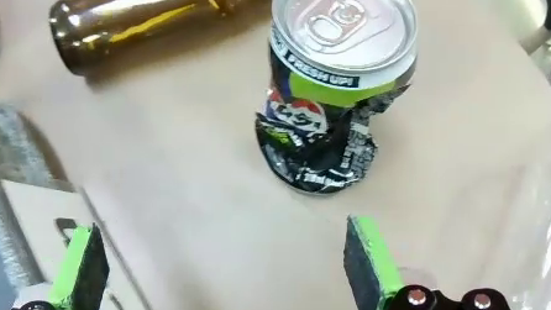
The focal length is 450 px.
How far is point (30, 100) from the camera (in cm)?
30.3
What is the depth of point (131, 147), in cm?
28.0
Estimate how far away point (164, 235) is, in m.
0.26
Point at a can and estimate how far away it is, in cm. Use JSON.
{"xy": [344, 20], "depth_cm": 15.3}
